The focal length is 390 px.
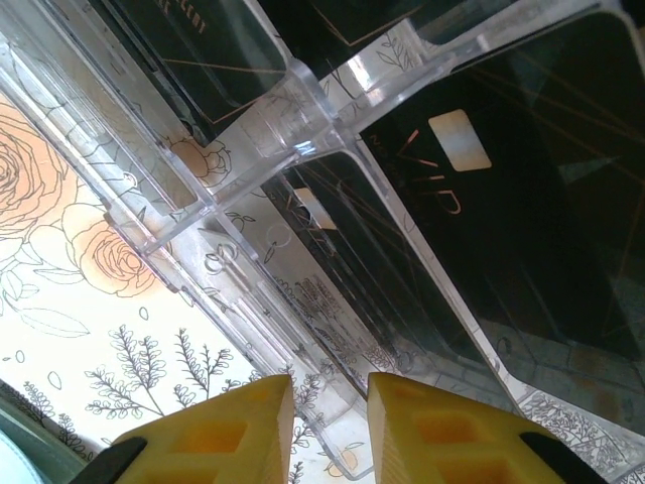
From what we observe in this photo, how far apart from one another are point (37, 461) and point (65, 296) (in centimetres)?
5.6

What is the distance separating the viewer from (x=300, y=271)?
14.0 centimetres

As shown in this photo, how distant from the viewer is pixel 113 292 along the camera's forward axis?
0.420ft

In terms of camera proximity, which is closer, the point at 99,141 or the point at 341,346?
the point at 99,141

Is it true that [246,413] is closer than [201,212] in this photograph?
Yes

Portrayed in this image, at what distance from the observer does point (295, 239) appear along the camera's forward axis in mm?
137

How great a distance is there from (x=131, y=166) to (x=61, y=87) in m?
0.028

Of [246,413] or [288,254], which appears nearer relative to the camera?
[246,413]

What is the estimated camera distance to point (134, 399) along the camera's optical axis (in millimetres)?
138

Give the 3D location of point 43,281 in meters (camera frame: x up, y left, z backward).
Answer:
(-0.013, 0.089, -0.122)

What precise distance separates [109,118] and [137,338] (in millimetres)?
72

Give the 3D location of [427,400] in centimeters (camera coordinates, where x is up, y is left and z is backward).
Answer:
(-3.0, -2.0, -7.5)

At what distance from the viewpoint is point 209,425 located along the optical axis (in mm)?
71

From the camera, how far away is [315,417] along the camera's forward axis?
15.6cm

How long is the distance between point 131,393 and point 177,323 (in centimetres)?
3.1

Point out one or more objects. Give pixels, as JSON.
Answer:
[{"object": "clear rack", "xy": [287, 96]}, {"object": "card", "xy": [524, 222]}]

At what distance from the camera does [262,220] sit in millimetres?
133

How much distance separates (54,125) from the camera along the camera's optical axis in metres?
0.113
